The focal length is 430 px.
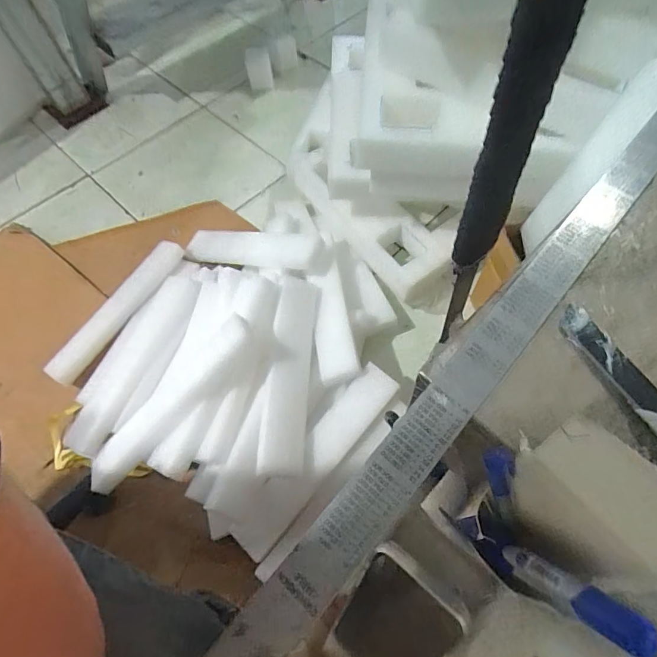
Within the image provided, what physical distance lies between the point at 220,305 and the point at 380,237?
415mm

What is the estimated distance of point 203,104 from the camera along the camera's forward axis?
4.381 feet

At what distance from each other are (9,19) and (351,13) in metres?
0.982

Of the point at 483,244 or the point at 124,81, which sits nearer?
the point at 483,244

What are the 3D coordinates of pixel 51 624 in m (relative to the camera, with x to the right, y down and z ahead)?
(-0.133, 0.142, 0.223)

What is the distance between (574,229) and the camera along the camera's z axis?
0.276 m

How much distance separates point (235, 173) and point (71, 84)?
1.816 ft

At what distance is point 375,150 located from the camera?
732mm

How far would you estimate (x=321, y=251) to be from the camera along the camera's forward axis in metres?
0.905

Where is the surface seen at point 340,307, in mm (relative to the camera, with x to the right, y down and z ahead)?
(27, -45, 870)

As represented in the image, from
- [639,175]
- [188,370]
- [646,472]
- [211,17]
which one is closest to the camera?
[646,472]

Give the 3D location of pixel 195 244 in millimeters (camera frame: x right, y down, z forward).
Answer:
(-313, -201, 1044)

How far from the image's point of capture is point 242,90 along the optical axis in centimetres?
122.0

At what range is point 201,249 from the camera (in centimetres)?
104.6

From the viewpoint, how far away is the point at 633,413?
22.0cm

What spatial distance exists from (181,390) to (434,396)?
62.1cm

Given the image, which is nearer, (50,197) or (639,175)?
(639,175)

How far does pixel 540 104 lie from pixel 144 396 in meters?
0.814

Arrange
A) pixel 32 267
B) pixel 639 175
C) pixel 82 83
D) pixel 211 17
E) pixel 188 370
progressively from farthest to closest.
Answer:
pixel 211 17, pixel 82 83, pixel 32 267, pixel 188 370, pixel 639 175

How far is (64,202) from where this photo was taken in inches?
47.46

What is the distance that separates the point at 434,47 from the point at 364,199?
290 millimetres

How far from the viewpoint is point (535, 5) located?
0.406 ft

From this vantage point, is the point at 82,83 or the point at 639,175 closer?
the point at 639,175
